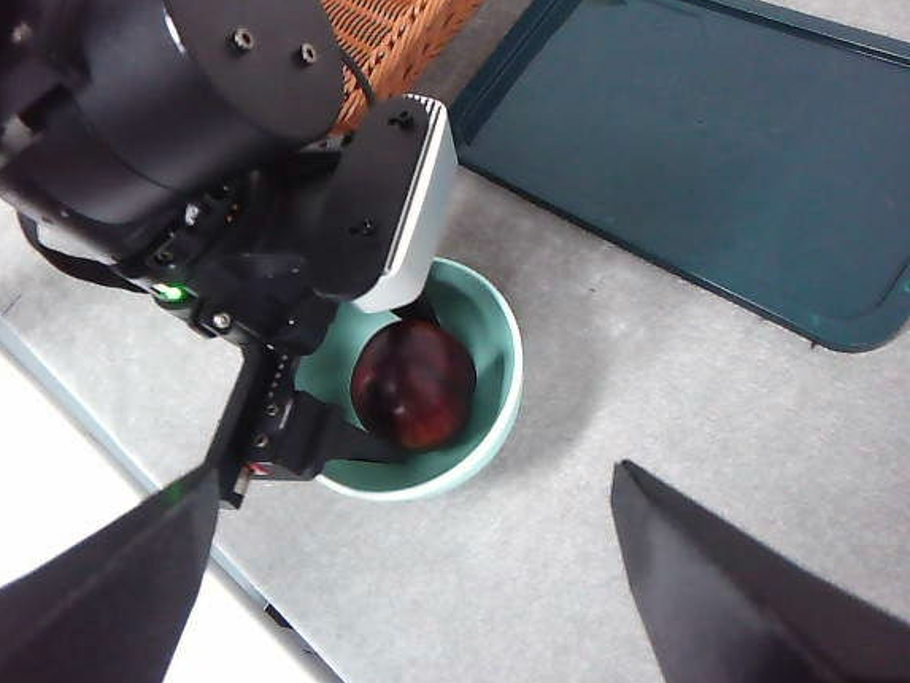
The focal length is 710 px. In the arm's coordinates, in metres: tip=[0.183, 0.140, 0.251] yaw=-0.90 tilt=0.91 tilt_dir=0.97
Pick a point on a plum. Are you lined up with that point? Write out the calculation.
Plum: at (412, 383)
Going straight down, the gripper lands at: (599, 614)
Error right in the image ≈ -0.060 m
Error up in the image ≈ 0.088 m
Image right, in the arm's axes = (cos(yaw), sin(yaw)) = (cos(-0.90), sin(-0.90)) = (0.622, -0.783)
Image up, in the arm's axes = (-sin(yaw), cos(yaw)) = (0.783, 0.622)
Move = error right × image right + error up × image up = -0.060 × (0.622, -0.783) + 0.088 × (0.783, 0.622) = (0.032, 0.102) m
Target = tip + move = (0.183, 0.140) + (0.032, 0.102) = (0.215, 0.242) m
Length of the move = √(0.032² + 0.102²) = 0.107 m
Lined up (within 0.02 m)? 0.107 ≥ 0.02, so no
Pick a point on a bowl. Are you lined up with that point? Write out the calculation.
Bowl: at (502, 350)
Going straight down, the gripper lands at: (599, 614)
Error right in the image ≈ -0.024 m
Error up in the image ≈ 0.108 m
Image right, in the arm's axes = (cos(yaw), sin(yaw)) = (cos(-0.90), sin(-0.90)) = (0.622, -0.783)
Image up, in the arm's axes = (-sin(yaw), cos(yaw)) = (0.783, 0.622)
Move = error right × image right + error up × image up = -0.024 × (0.622, -0.783) + 0.108 × (0.783, 0.622) = (0.070, 0.086) m
Target = tip + move = (0.183, 0.140) + (0.070, 0.086) = (0.253, 0.226) m
Length of the move = √(0.070² + 0.086²) = 0.111 m
Lined up (within 0.02 m)? 0.111 ≥ 0.02, so no
